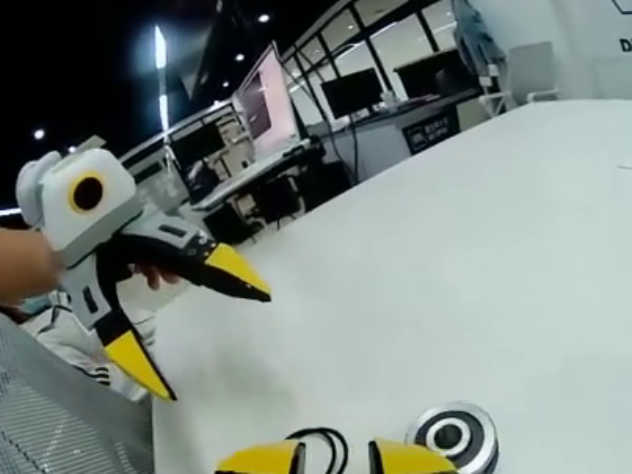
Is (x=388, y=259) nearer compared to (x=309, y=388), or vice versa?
(x=309, y=388)

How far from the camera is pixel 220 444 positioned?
18.9 cm

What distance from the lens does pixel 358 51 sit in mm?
4008

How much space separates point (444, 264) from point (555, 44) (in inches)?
91.43

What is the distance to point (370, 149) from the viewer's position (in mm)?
2312

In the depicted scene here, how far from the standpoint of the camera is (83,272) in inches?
7.55

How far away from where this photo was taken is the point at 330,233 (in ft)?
1.566

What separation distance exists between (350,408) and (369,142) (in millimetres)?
2266

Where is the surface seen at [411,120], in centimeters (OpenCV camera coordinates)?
(60.5, -77.0, 200.0)

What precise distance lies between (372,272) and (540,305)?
0.169 metres

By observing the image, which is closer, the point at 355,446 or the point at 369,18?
the point at 355,446

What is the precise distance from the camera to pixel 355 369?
8.23 inches

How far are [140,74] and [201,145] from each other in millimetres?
1449

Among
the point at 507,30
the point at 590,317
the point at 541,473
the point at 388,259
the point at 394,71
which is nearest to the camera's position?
the point at 541,473

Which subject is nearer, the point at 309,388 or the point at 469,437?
the point at 469,437

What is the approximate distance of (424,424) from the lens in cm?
12.9

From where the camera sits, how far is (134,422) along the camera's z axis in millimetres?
237

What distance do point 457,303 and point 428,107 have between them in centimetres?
210.2

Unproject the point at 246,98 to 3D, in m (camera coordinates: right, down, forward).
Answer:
(-0.194, -0.399, 0.875)

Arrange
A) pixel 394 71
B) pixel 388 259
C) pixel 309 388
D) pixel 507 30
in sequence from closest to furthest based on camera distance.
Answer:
pixel 309 388 → pixel 388 259 → pixel 507 30 → pixel 394 71

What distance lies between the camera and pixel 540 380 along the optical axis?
0.133 m

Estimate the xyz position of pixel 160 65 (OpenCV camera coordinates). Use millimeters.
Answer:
(-1750, -2025, 3145)

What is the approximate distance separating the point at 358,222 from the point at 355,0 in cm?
435.9
